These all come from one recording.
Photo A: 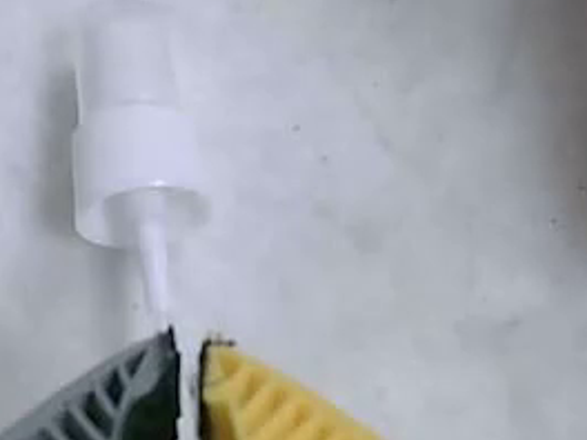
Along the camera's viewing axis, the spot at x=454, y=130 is 185 mm out.
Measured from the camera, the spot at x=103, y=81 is 175 mm away.
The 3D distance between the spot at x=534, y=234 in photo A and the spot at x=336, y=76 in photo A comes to 46 mm.
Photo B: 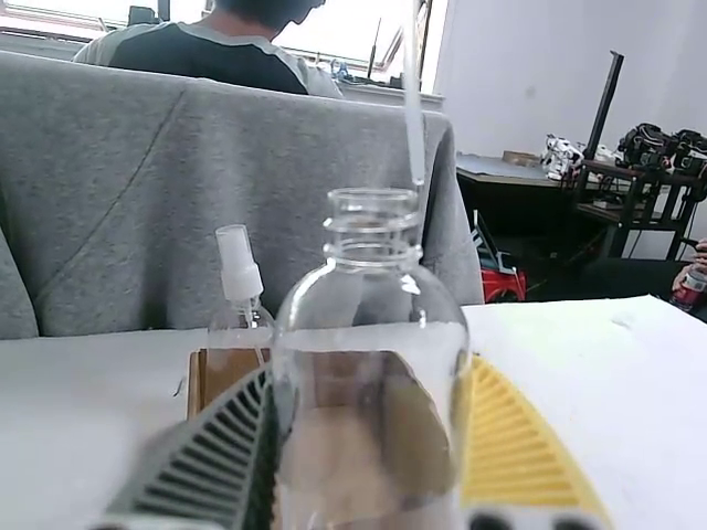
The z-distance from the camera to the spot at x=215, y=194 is 439 mm.
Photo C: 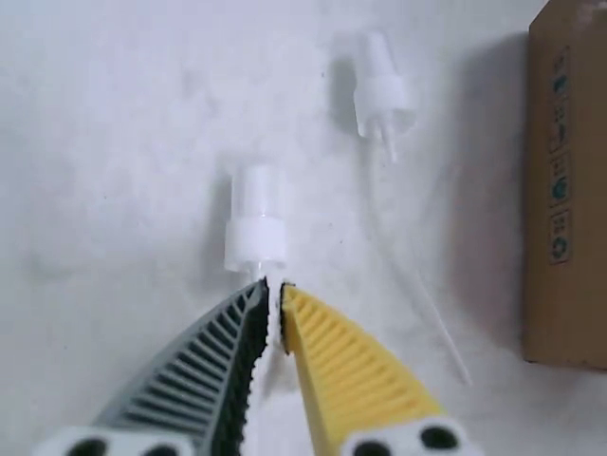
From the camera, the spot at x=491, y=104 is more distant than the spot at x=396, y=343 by 31 mm.
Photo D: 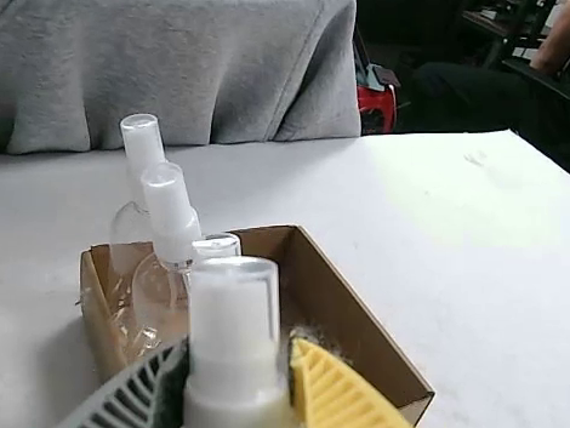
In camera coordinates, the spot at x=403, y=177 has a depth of 574 mm.
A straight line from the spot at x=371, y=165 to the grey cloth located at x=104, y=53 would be 300 mm long.
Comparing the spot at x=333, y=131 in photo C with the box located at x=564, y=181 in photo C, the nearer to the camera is the box located at x=564, y=181 in photo C.
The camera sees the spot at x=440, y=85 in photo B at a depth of 2085 mm.
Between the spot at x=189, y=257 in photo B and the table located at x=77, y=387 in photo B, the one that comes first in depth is the table located at x=77, y=387 in photo B.
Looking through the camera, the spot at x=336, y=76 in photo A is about 189 mm away.
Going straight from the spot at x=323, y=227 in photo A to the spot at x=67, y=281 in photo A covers 46 mm.
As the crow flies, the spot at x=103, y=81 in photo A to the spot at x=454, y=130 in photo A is 65 mm.
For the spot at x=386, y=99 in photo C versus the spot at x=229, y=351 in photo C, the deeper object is the spot at x=386, y=99 in photo C.
